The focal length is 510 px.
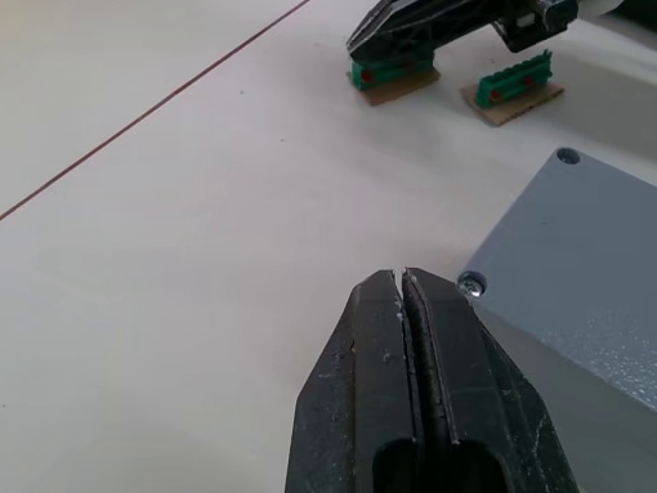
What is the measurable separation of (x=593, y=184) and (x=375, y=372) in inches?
4.55

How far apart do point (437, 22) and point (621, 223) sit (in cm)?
14.0

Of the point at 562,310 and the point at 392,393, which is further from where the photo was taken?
the point at 562,310

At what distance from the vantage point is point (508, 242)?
13.5cm

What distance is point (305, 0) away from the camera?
1.080 feet

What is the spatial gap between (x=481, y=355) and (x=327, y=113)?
208mm

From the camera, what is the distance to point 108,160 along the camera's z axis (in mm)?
243

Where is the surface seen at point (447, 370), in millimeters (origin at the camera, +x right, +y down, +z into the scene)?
(16, 16, 66)

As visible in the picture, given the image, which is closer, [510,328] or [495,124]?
[510,328]

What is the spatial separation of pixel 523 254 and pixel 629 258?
0.03 m

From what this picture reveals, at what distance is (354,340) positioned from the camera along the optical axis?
0.07 metres

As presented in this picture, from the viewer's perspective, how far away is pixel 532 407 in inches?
2.49

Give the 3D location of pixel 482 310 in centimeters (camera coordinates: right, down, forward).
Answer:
(3.8, 1.6, 12.4)

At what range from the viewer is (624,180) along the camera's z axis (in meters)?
0.15

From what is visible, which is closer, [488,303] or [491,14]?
[488,303]

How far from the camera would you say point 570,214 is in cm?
14.1

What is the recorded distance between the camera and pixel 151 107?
0.27m
